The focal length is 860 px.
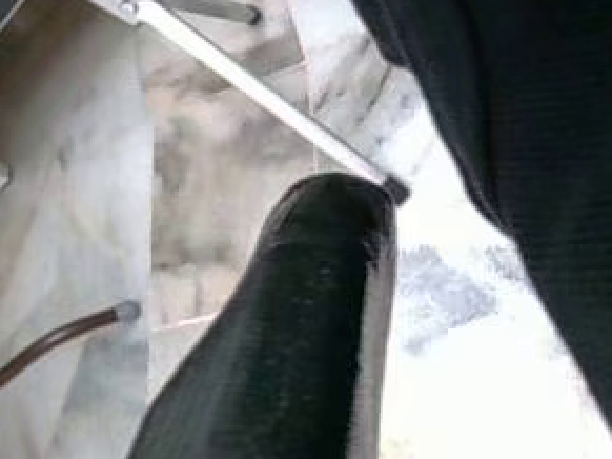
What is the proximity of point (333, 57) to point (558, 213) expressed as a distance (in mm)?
1045

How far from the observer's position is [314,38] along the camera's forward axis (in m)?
1.13

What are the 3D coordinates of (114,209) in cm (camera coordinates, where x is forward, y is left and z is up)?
(131.5, 27.6, 3.3)

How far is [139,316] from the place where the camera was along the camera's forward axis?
1196mm

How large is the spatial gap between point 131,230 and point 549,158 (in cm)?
122.4

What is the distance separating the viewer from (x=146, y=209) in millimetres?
1262

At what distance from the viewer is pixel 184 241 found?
1180mm

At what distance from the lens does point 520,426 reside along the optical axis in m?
0.80

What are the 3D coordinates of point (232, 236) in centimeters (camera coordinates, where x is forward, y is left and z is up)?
(111.9, 9.0, -0.7)

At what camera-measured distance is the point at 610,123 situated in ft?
0.22

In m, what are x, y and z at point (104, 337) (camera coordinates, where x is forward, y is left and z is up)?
(1.233, 0.268, -0.144)

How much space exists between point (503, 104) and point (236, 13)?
114.1 cm

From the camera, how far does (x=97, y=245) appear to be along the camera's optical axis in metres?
1.31

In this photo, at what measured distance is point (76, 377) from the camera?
1244 mm

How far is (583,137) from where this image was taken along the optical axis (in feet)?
0.23
